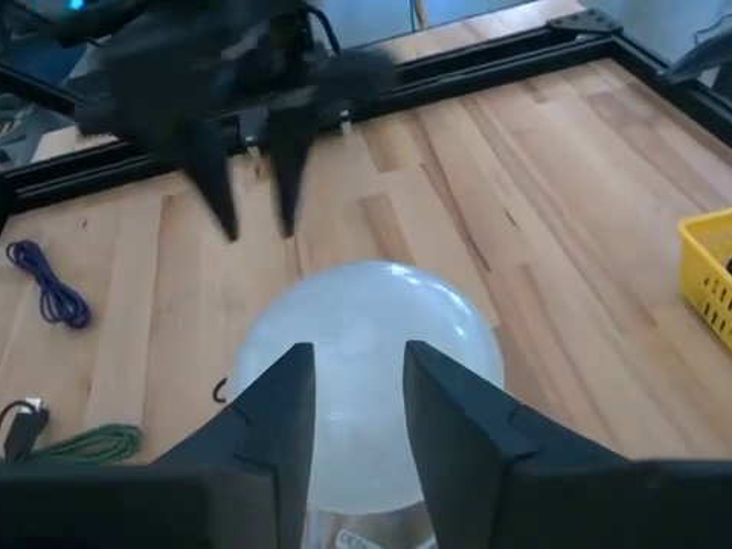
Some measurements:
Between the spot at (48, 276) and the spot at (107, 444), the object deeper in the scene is the spot at (48, 276).
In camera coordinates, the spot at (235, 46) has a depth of 204 mm.
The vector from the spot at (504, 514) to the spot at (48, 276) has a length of 496 mm.
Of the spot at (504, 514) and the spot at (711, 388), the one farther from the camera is the spot at (711, 388).
